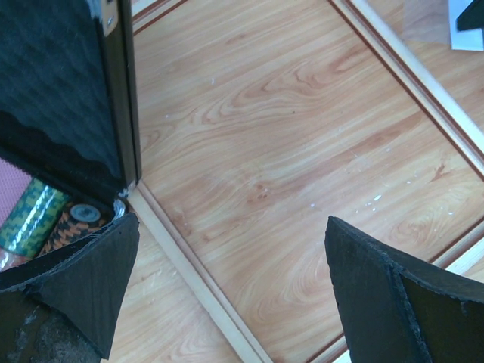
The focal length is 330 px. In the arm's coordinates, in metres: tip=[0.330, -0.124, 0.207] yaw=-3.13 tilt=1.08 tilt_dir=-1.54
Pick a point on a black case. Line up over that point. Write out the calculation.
Black case: at (21, 64)
Going straight down, the gripper lands at: (236, 236)
Gap right in the picture: about -0.156 m
Gap up in the picture: about 0.117 m
Picture right, in the arm's axes = (cos(yaw), sin(yaw)) = (cos(-3.13), sin(-3.13)) = (-1.000, -0.012)
Picture up, in the arm's axes = (-sin(yaw), cos(yaw)) = (0.012, -1.000)
Move = gap right * picture right + gap up * picture up = -0.156 * (-1.000, -0.012) + 0.117 * (0.012, -1.000) = (0.157, -0.115) m
Goal = tip + move = (0.330, -0.124) + (0.157, -0.115) = (0.487, -0.239) m
Distance to move = sqrt(0.157^2 + (-0.115)^2) = 0.195 m
Already lined up (within 0.02 m)? 0.195 >= 0.02, so no
